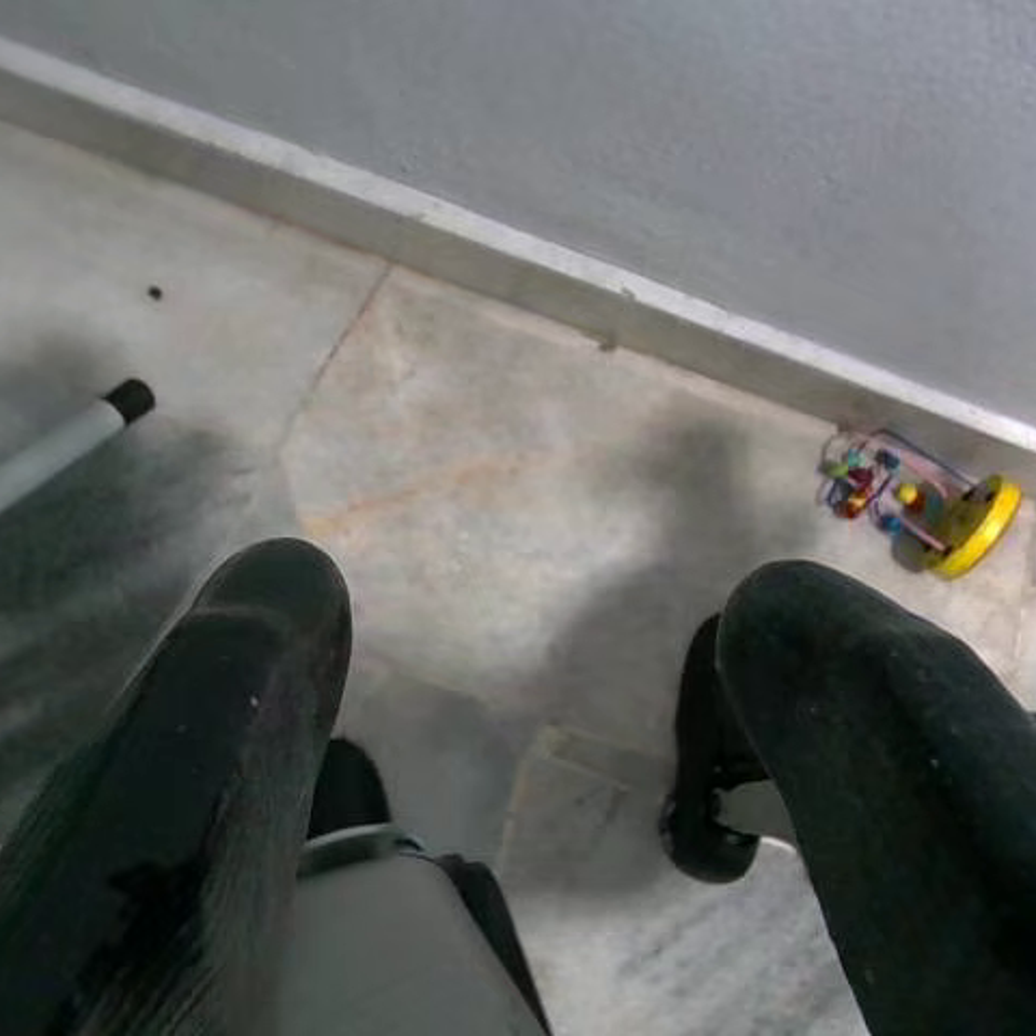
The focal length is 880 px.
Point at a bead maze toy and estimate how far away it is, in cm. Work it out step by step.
Position in the image: (939, 516)
Edges: (894, 547), (931, 455)
Apparent size = sqrt((931 - 894)^2 + (547 - 455)^2) = 99 px
True size: about 7.5 cm
Distance from the camera = focal length * true size / apparent size = 880 * 7.5 / 99 = 66.7 cm
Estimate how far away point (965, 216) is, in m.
0.42
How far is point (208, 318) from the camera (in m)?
0.66
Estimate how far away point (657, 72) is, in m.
0.39
